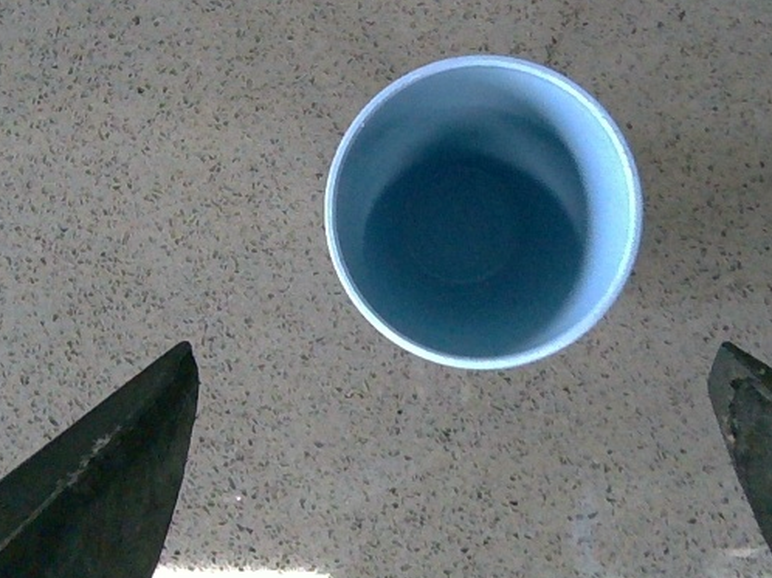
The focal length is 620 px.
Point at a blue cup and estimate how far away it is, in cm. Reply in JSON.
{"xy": [484, 199], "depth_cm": 25.3}
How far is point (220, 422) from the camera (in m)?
0.26
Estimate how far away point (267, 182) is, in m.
0.26
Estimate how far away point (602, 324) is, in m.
0.25
